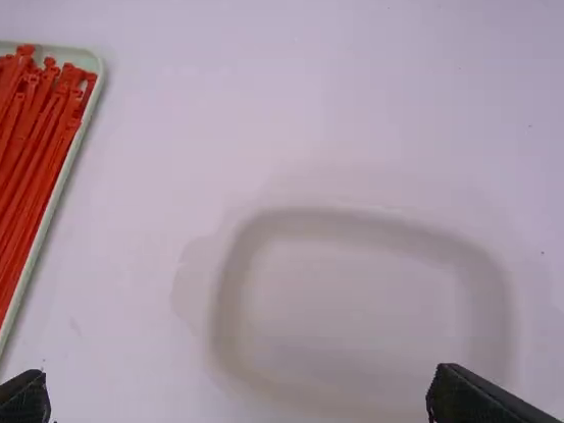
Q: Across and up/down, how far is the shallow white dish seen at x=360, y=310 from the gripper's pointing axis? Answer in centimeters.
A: 8.5 cm right, 9.4 cm down
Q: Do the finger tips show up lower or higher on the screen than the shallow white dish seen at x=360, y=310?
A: lower
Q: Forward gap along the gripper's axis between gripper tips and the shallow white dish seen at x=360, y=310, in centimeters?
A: 16.4 cm
